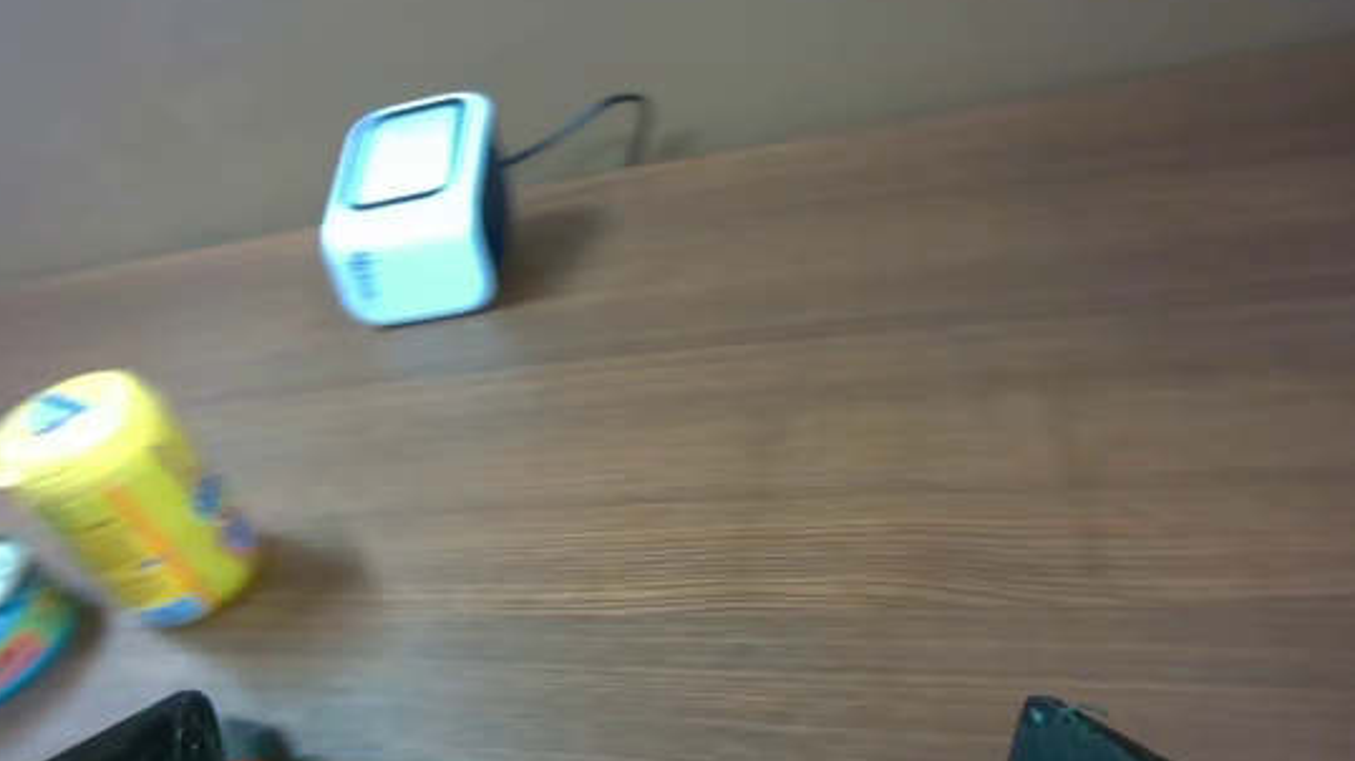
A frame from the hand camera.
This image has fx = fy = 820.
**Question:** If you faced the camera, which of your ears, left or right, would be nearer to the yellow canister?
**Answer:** right

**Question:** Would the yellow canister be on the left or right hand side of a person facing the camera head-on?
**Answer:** right

